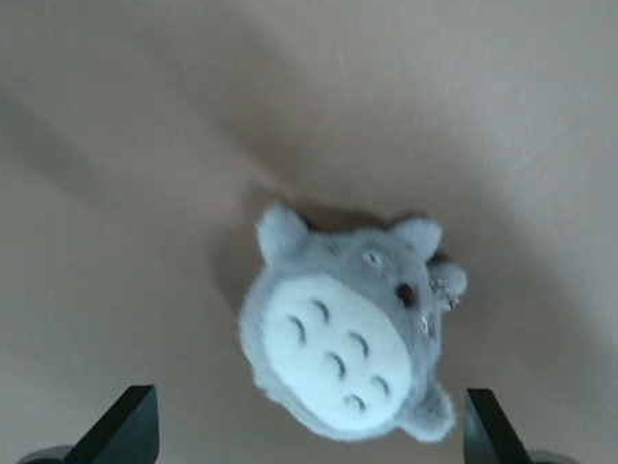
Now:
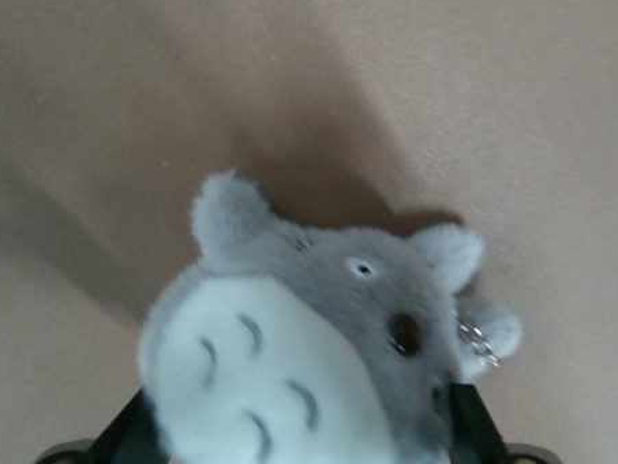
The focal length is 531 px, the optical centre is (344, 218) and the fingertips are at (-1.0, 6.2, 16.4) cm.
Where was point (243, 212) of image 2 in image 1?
[294, 232]
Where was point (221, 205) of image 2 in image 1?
[280, 230]
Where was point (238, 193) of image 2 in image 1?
[288, 220]
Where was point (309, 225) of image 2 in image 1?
[331, 233]
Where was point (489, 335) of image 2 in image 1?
[448, 284]
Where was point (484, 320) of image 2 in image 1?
[448, 276]
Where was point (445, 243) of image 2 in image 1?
[416, 231]
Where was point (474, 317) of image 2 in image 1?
[437, 275]
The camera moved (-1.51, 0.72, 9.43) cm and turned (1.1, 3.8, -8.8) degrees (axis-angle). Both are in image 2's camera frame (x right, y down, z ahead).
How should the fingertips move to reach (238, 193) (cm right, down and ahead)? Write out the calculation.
Match in image 1: (288, 220)
Lens distortion: small
Corrected for the turn = (288, 220) rotated by (-1.1, -3.8, 8.8) degrees = (252, 219)
Disparity in y = 219 - 193 = 26 px
Pixels from centre = 219 - 218 = 1 px
Depth = (focal length · move down - pixels from centre · move ahead) / disparity = (531 · 0.72 - 1 · 9.43) / 26 = (382.32 - 9.43) / 26 = 372.89 / 26 = 14.3 cm
Right of the camera = (x - centre x) · depth / focal length = (238 - 344) · 14.3 / 531 = -2.9 cm
Down from the camera = (y - centre y) · depth / focal length = (193 - 218) · 14.3 / 531 = -0.7 cm
Offset = (right, down, depth) - fingertips = (-2.9, -0.7, 14.3) - (-1.0, 6.2, 16.4) = (-1.9, -6.9, -2.1) cm
Would closing now pinch that exact spot? no
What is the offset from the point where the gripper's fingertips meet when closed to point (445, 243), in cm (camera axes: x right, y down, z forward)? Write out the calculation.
Match in image 1: (416, 231)
Lens distortion: small
Corrected for the turn = (416, 231) rotated by (-1.1, -3.8, 8.8) degrees = (377, 249)
Disparity in x = 377 - 445 = -68 px
Pixels from centre = 377 - 344 = 33 px
Depth = (focal length · move right - pixels from centre · move ahead) / disparity = (531 · (-1.51) - 33 · 9.43) / (-68) = (-801.81 - 311.19) / (-68) = -1113 / (-68) = 16.4 cm
Right of the camera = (x - centre x) · depth / focal length = (445 - 344) · 16.4 / 531 = 3.1 cm
Down from the camera = (y - centre y) · depth / focal length = (243 - 218) · 16.4 / 531 = 0.8 cm
Offset = (right, down, depth) - fingertips = (3.1, 0.8, 16.4) - (-1.0, 6.2, 16.4) = (4.1, -5.4, 0.0) cm
Would closing now pinch that exact spot? no
